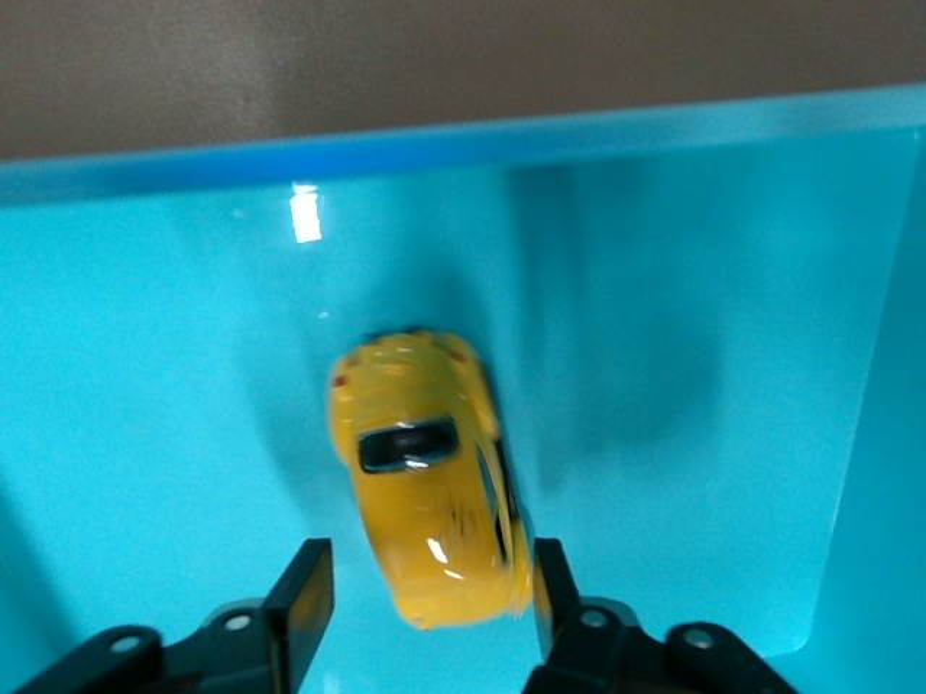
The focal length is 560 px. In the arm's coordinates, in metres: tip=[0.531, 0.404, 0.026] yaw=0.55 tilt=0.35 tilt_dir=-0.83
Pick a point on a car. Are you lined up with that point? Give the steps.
Car: pixel (427, 493)
Where the gripper would land: (432, 565)
Offset right in the picture ≈ 0.000 m
Offset up in the picture ≈ 0.028 m
Picture right, in the arm's axes = (cos(yaw), sin(yaw)) = (cos(0.55), sin(0.55)) = (0.853, 0.523)
Picture up, in the arm's axes = (-sin(yaw), cos(yaw)) = (-0.523, 0.853)
Move = offset right × picture right + offset up × picture up = 0.000 × (0.853, 0.523) + 0.028 × (-0.523, 0.853) = (-0.015, 0.024) m
New position = tip + move = (0.531, 0.404) + (-0.015, 0.024) = (0.516, 0.428) m
Length of the move = √((-0.015)² + 0.024²) = 0.028 m
Lined up (within 0.02 m)? 0.028 ≥ 0.02, so no
